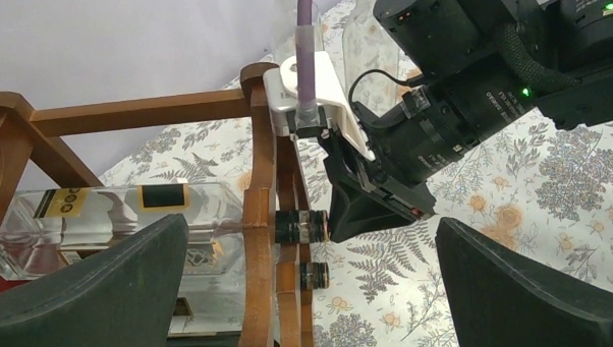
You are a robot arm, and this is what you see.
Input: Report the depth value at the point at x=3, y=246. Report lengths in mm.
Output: 362
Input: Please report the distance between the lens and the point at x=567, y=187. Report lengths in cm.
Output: 52.9
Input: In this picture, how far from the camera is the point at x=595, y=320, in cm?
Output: 6.6
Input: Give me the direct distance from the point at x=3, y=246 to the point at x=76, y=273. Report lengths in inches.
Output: 13.2
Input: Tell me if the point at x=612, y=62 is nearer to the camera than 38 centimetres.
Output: yep
